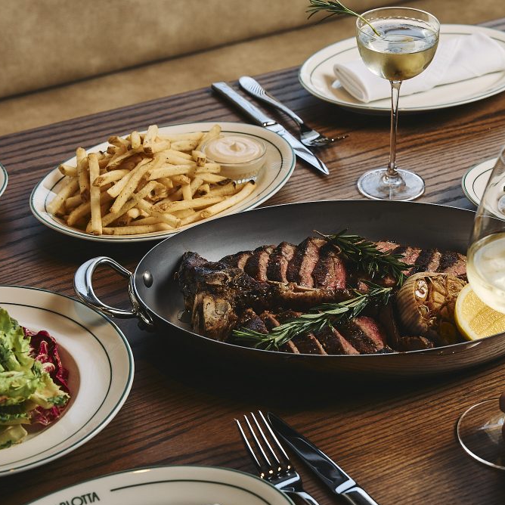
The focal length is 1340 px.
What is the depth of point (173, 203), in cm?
114.8
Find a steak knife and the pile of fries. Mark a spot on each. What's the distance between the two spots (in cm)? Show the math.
Steak knife: at (363, 504), depth ≈ 88.3 cm
Pile of fries: at (144, 184), depth ≈ 115.6 cm
Gap in the image plane ≈ 29.5 cm
Depth gap = 115.6 - 88.3 = 27.3 cm
Distance = √(gap in the image plane² + depth gap²) = √(29.5² + 27.3²) = 40.2 cm
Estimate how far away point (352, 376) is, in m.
0.954
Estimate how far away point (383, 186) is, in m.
1.204
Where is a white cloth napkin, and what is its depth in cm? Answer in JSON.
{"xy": [434, 75], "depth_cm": 136.5}
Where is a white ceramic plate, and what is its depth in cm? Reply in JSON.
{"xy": [260, 194], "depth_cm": 118.3}
